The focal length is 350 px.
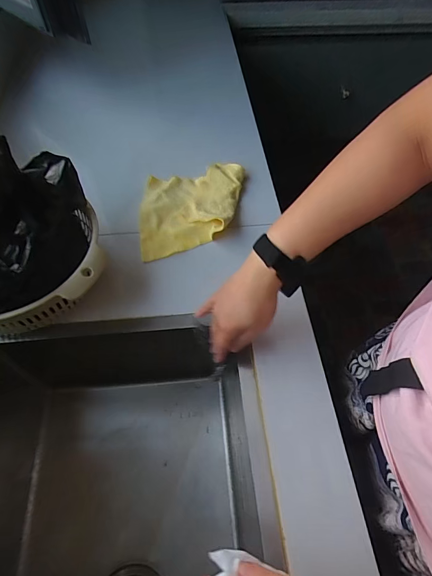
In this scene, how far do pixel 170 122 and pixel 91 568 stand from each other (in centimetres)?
104.1

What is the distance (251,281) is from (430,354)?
0.197m

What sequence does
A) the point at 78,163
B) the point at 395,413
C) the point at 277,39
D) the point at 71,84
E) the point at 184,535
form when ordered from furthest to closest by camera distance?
the point at 277,39 → the point at 78,163 → the point at 71,84 → the point at 184,535 → the point at 395,413

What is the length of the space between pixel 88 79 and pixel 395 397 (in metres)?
0.937

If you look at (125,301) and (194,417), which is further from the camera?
(194,417)

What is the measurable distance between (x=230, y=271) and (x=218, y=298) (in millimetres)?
150

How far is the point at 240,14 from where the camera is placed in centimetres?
117.4

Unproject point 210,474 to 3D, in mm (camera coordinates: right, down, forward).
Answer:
(-9, 326, 612)

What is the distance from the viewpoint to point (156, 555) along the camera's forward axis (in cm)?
58.7

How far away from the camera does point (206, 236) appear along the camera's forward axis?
24.38 inches

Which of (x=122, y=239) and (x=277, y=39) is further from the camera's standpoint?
(x=277, y=39)

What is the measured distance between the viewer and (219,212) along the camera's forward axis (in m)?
0.626

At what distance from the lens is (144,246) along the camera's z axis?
607 millimetres

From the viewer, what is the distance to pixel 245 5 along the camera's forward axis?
1.195 metres

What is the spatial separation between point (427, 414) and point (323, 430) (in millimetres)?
214

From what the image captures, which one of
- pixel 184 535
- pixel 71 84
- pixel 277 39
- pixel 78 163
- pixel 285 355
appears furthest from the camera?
pixel 277 39

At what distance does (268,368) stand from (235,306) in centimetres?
14.2

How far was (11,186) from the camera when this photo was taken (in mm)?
503

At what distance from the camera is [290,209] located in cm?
40.9

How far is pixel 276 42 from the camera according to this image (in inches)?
48.98

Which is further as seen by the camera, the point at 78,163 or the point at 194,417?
the point at 78,163

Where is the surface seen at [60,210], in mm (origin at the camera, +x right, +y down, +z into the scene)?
(-241, -120, 542)

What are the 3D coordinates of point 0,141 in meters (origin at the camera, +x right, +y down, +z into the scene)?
(-0.290, -0.197, 0.469)
